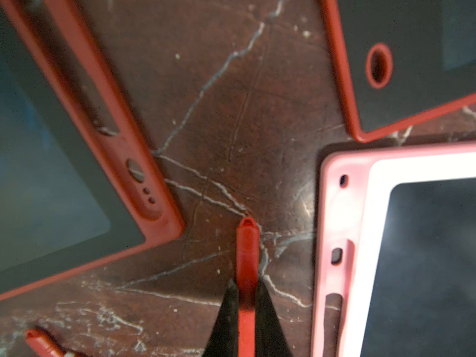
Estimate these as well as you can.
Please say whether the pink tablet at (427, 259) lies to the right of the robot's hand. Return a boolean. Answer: true
